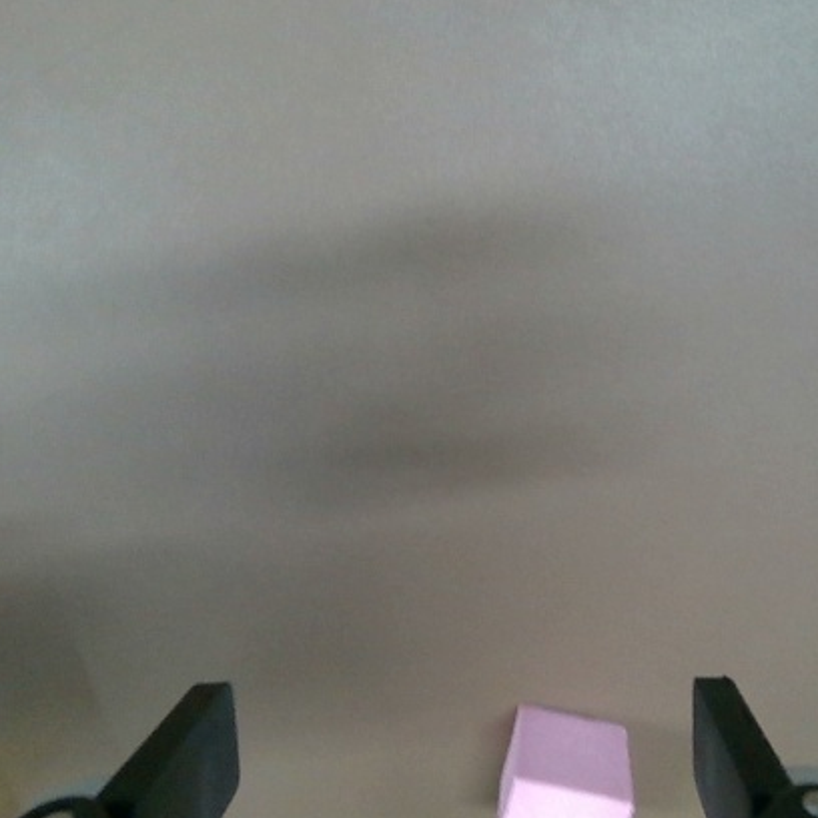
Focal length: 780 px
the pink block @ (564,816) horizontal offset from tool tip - right 3.7 cm
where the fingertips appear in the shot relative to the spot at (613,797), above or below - above
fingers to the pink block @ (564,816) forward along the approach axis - 21.7 cm
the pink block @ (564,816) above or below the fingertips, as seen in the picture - below
